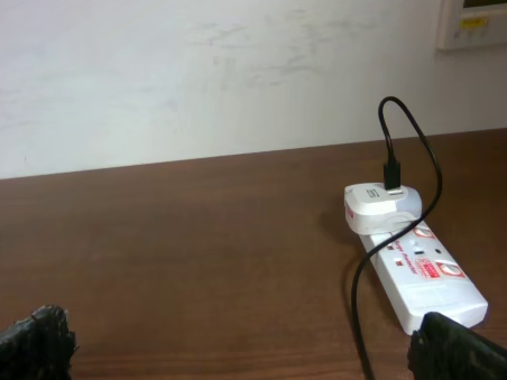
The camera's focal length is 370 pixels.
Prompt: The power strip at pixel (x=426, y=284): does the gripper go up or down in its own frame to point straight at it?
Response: You'd move down.

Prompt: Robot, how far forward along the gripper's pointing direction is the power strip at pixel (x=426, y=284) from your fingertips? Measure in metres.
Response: Around 0.165 m forward.

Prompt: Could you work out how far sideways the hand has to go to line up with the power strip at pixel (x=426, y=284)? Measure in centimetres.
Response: Roughly 14.4 cm to the right.

